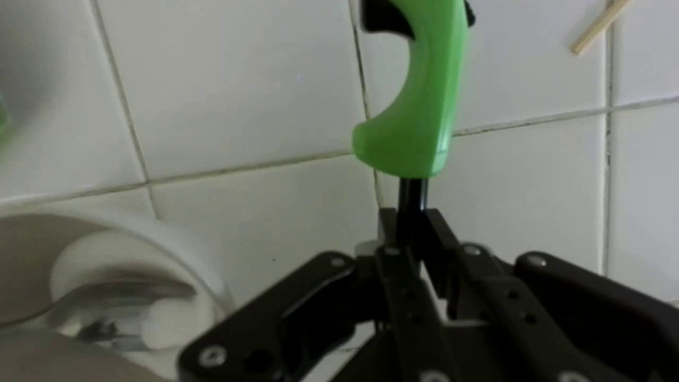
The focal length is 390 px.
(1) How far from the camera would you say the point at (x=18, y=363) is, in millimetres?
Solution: ~166 mm.
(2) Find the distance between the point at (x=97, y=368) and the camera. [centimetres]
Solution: ~18.4 cm.
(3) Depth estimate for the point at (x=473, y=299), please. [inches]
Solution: ~4.2 in.
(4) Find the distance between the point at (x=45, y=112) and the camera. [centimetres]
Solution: ~18.2 cm.
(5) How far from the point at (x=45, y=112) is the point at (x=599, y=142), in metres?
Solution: ~0.263 m.
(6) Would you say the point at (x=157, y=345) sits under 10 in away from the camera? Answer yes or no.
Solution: Yes.
